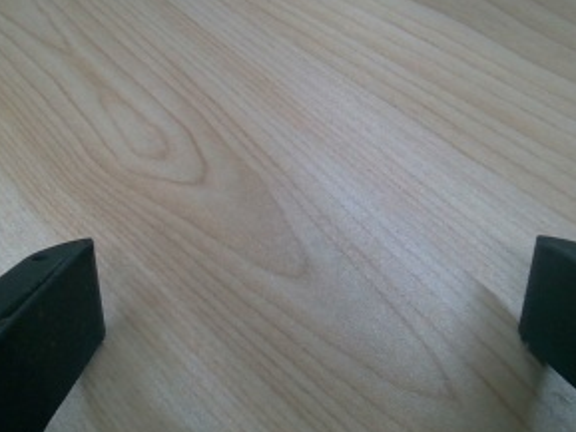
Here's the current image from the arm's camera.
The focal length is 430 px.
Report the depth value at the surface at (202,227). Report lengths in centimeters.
11

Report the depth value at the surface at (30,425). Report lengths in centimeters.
6

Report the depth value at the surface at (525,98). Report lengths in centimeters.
13

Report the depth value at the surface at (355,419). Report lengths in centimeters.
9

